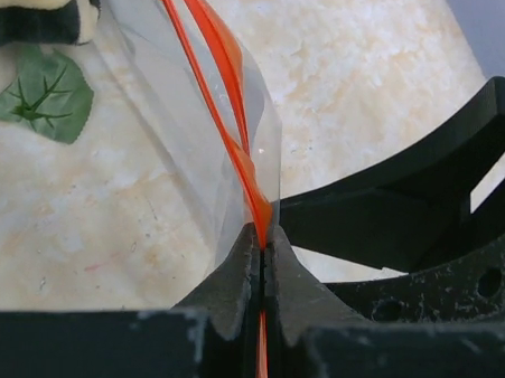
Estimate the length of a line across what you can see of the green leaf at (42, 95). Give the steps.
Real size ≈ 5.5 cm
Opposite edges: (30, 127), (59, 51)
Size in the image = √((59 − 30)² + (127 − 51)²) = 81 px
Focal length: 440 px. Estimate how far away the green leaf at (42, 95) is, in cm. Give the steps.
Distance from the camera = focal length × real size / size in the image = 440 × 5.5 / 81 = 29.9 cm
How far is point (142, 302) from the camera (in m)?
0.301
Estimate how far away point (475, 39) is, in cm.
59.6
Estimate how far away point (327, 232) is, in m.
0.192
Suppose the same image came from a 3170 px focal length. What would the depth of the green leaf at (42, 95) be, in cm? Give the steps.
Distance from the camera = focal length × real size / size in the image = 3170 × 5.5 / 81 = 215.2 cm
